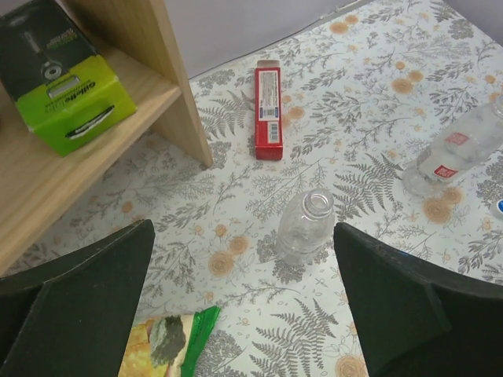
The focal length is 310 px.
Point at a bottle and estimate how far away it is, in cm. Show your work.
Position in the image: (467, 141)
Opposite edges: (444, 128), (471, 167)
Size in pixels = √((471 − 444)² + (167 − 128)²) = 47 px
Physical size ≈ 6.2 cm
Distance = focal length × physical size / size in pixels = 310 × 6.2 / 47 = 40.9 cm
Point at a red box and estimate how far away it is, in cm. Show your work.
Position in the image: (268, 133)
Opposite edges: (255, 110), (280, 110)
Size in pixels = 280 − 255 = 25 px
Physical size ≈ 4.5 cm
Distance = focal length × physical size / size in pixels = 310 × 4.5 / 25 = 55.8 cm
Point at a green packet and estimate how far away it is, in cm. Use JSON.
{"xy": [165, 345], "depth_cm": 37.4}
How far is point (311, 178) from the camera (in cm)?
54.3
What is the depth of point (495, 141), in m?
0.367
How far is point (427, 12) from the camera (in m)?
0.691
